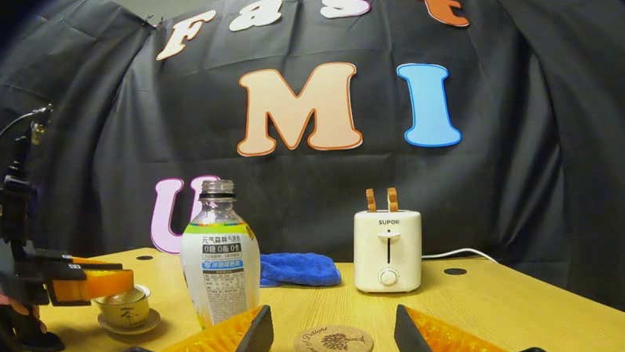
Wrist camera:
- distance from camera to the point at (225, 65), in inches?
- 36.0in.
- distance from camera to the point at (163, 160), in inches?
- 36.4in.
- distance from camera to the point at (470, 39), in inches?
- 24.9in.
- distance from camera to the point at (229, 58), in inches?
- 36.2in.
